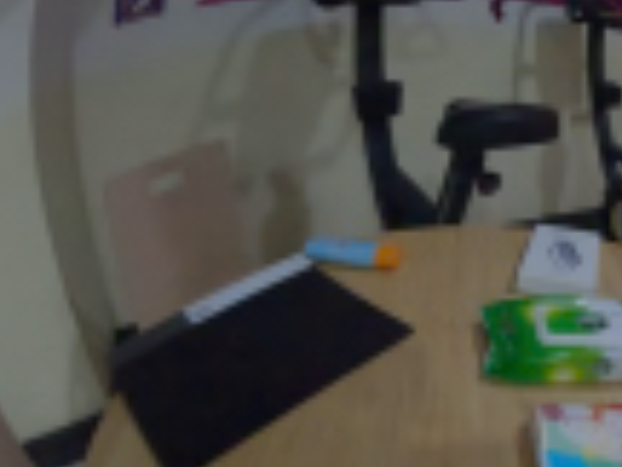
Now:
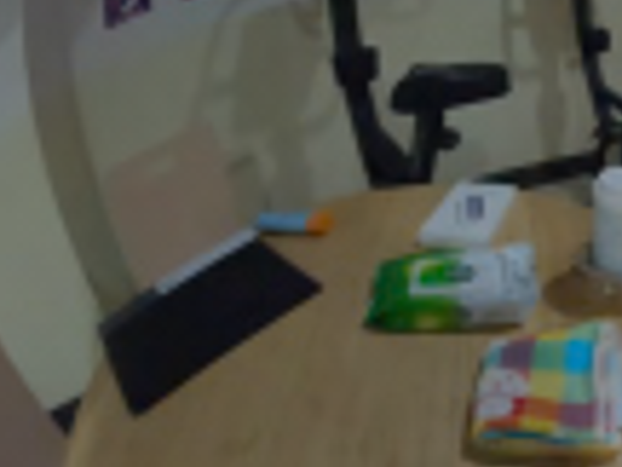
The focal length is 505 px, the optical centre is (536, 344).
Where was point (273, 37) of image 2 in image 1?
[286, 61]
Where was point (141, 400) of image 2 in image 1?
[183, 457]
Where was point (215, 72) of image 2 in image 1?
[223, 90]
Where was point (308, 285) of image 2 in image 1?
[391, 324]
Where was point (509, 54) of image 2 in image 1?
[518, 105]
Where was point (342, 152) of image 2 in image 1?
[345, 193]
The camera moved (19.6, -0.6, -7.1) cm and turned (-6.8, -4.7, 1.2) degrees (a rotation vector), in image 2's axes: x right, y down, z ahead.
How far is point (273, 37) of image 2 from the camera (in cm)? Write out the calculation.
In image 1: (286, 61)
Lens distortion: too large to triangulate
Depth by eye ≈ 148.0 cm
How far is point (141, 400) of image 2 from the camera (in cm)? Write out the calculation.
In image 1: (183, 457)
Lens distortion: too large to triangulate
Depth by eye ≈ 46.5 cm
